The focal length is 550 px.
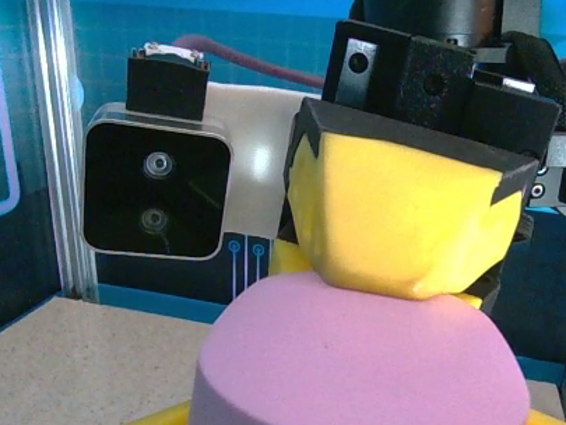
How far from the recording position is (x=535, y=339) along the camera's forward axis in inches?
26.93

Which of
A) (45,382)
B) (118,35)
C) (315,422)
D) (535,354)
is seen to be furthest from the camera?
(118,35)

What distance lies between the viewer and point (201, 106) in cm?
17.1

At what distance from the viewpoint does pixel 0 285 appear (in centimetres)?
76.3

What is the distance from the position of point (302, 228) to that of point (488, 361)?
0.05 metres

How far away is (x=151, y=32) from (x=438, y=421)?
2.464ft

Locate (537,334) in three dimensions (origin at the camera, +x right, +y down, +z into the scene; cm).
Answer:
(33.7, 16.2, 68.2)

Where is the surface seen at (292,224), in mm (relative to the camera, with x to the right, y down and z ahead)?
(3, 3, 151)

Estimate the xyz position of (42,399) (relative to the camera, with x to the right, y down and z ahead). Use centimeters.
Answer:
(-25.7, 20.2, 60.9)

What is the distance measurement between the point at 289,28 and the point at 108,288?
49.1 centimetres

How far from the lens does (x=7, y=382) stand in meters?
0.64

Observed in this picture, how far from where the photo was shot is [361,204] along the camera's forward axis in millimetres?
91

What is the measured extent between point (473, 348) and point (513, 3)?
0.620ft

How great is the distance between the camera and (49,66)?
30.18 inches

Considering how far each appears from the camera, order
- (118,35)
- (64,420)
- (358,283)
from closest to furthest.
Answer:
1. (358,283)
2. (64,420)
3. (118,35)

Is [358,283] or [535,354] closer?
[358,283]

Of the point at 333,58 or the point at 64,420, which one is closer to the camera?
the point at 333,58

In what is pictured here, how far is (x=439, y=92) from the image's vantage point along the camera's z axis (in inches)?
5.73

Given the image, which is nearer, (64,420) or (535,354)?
(64,420)

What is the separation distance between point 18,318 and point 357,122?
0.79 metres

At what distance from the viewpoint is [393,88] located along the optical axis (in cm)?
15.4

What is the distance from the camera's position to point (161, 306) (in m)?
0.85
